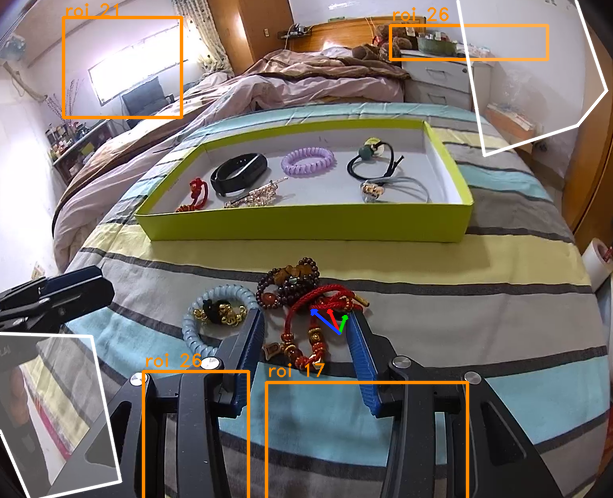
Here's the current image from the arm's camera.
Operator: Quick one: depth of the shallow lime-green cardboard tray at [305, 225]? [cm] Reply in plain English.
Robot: Maybe 16.0 centimetres.
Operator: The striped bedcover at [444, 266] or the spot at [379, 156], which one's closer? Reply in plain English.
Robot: Looks like the striped bedcover at [444, 266].
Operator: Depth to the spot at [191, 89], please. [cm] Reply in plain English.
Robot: It's roughly 200.7 centimetres from the lens.
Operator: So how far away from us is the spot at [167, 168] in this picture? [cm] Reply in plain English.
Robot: The spot at [167, 168] sits about 33.7 centimetres away.
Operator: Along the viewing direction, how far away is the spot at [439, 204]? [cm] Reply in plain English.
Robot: Roughly 12.6 centimetres.
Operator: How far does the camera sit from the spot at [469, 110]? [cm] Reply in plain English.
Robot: Depth: 82.8 centimetres.
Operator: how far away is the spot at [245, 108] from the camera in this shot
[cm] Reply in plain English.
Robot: 74.1 centimetres.
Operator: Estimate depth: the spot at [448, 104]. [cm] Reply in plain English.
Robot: It's about 89.6 centimetres away.
